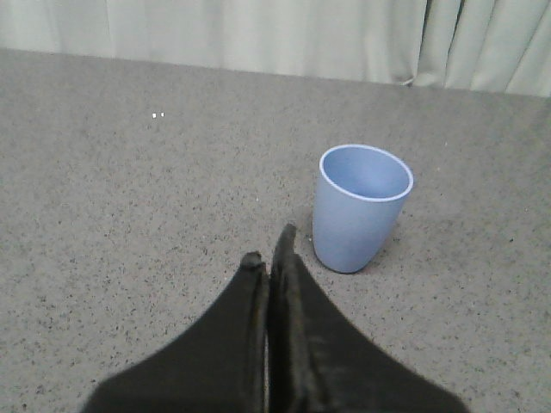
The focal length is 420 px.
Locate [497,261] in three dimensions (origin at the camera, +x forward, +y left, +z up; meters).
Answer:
(0.434, -0.225, -0.076)

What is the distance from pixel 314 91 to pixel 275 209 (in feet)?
1.013

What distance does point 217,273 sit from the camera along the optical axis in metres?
0.386

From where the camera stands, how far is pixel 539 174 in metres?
0.572

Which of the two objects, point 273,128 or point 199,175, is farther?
point 273,128

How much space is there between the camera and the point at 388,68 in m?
0.748

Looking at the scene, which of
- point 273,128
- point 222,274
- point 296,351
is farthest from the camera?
point 273,128

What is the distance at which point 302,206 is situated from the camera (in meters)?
0.469

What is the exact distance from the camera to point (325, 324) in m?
0.082

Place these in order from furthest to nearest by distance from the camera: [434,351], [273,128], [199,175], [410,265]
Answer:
[273,128]
[199,175]
[410,265]
[434,351]

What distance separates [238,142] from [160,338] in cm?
29.0

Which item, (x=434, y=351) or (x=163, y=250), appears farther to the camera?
(x=163, y=250)

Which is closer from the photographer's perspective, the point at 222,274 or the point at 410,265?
the point at 222,274

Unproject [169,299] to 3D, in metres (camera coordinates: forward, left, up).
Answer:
(0.359, 0.091, -0.095)

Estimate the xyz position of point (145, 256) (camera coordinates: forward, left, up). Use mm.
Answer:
(392, 121, -64)

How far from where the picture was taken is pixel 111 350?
320 millimetres

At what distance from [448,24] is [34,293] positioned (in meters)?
0.691

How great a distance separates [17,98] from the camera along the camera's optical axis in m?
0.584

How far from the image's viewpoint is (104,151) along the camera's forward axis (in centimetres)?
51.0

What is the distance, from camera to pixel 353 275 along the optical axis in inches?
15.79

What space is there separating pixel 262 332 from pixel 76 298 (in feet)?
1.021

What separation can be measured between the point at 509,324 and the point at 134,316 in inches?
12.65

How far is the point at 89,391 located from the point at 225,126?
0.371m
